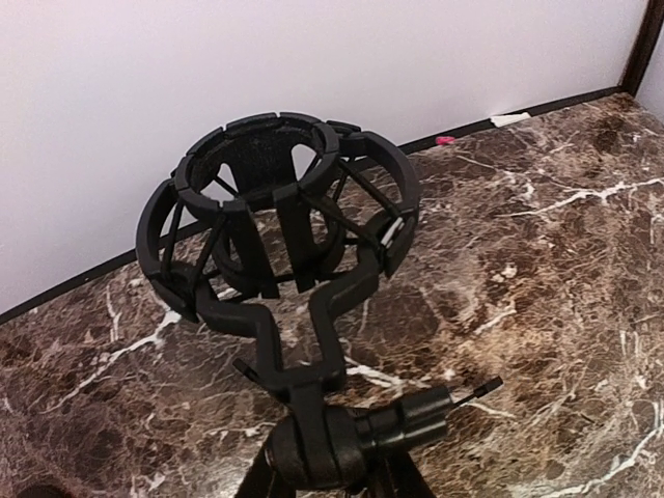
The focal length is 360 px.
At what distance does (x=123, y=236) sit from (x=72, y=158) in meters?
0.116

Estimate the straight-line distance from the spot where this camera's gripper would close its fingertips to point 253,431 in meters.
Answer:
0.180

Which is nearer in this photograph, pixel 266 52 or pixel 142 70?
pixel 142 70

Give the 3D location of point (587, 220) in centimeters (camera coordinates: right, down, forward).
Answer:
(27.4, -3.1, 29.9)

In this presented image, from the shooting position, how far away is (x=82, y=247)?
34.5cm

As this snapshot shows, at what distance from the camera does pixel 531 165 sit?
1.138ft

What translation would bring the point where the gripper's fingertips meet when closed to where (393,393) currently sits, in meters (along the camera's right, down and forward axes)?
(0.049, 0.052, 0.153)

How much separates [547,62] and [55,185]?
600mm

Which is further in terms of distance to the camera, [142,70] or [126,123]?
[126,123]

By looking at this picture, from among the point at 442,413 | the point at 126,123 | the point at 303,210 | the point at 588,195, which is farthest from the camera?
the point at 588,195

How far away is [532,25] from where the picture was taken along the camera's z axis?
31.7cm

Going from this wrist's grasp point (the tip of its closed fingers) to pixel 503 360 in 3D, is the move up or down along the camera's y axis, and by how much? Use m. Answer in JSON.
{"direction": "down", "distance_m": 0.032}

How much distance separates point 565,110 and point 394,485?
53.4 centimetres

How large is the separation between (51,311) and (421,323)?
401mm

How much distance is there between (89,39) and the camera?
20.0 centimetres

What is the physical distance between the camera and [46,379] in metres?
0.282

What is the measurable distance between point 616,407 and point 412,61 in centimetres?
37.2

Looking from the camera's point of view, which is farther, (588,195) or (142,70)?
(588,195)

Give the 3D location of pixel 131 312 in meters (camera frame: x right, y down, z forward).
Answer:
(-0.190, 0.062, 0.314)

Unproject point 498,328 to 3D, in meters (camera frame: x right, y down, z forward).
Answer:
(0.141, 0.063, 0.260)

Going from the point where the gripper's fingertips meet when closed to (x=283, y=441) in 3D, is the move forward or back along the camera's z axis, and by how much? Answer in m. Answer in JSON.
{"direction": "back", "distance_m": 0.030}

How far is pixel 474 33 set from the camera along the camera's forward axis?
0.312 m

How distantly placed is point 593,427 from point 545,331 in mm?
93

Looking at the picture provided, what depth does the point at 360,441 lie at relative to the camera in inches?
2.51

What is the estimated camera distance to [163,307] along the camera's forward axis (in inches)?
12.31

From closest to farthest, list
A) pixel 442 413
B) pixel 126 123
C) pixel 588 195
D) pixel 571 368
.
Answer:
pixel 442 413 → pixel 571 368 → pixel 126 123 → pixel 588 195

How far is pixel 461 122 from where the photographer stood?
411mm
